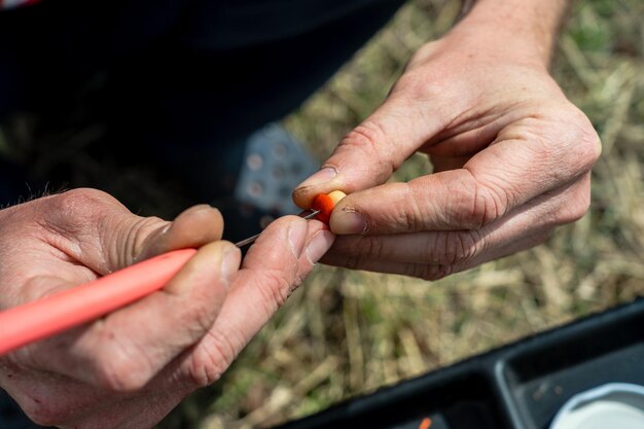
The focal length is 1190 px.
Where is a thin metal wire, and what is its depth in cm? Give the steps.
Pixel: (255, 237)
Opposite edges: (236, 245), (319, 211)
Size in the image = √((319 - 236)² + (245 - 211)²) = 90 px
Actual size ≈ 3.2 cm
Depth = focal length × actual size / size in the image = 1190 × 3.2 / 90 = 42.3 cm
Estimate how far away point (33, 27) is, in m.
0.56
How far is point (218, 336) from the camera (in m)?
0.40
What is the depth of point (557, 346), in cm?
49.0
